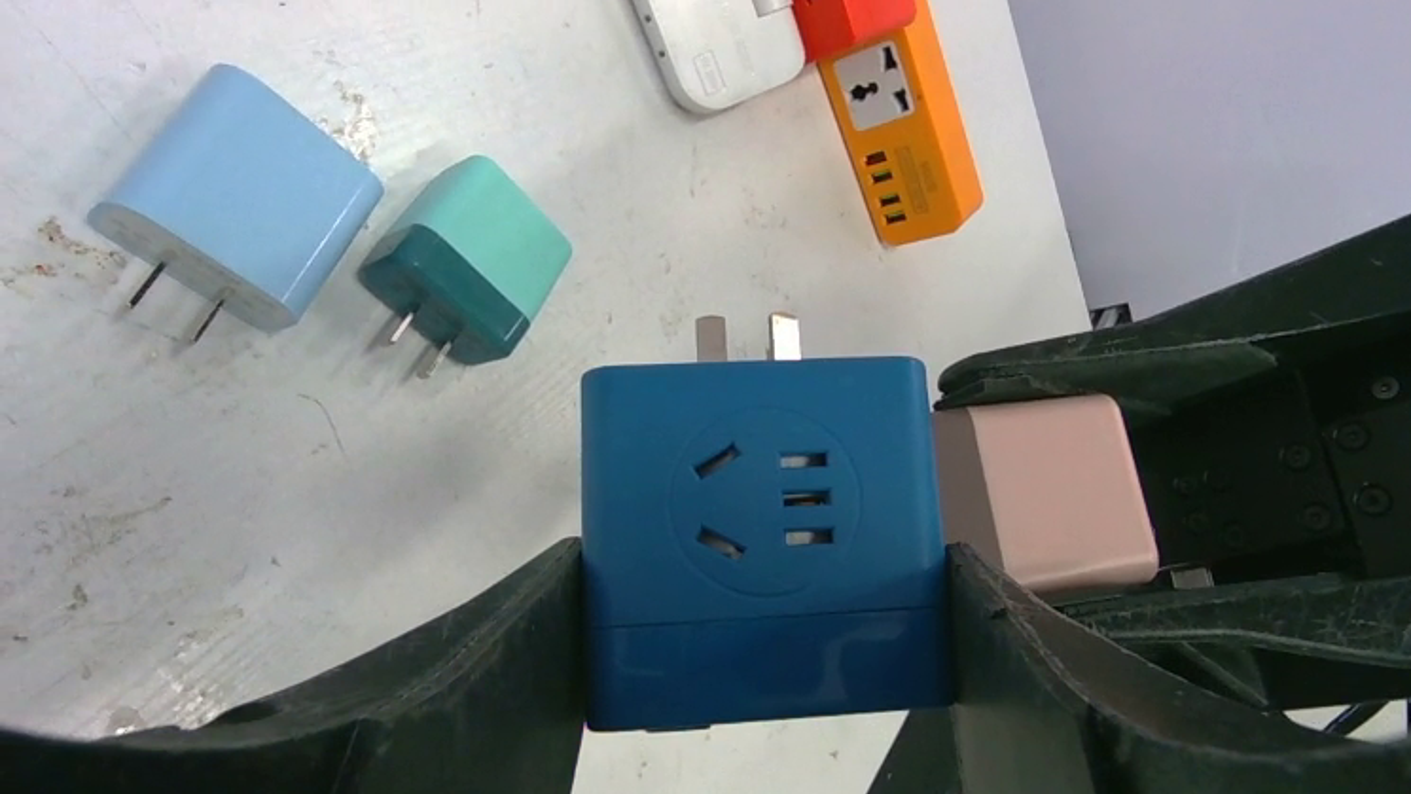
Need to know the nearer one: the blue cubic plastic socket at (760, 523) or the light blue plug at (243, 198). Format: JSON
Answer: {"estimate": "blue cubic plastic socket"}
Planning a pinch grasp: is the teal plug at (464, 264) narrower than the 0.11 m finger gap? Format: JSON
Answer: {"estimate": true}
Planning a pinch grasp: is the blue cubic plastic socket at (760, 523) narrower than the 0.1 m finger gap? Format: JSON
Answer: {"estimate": true}
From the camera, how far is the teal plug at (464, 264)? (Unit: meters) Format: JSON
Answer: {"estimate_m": 0.221}
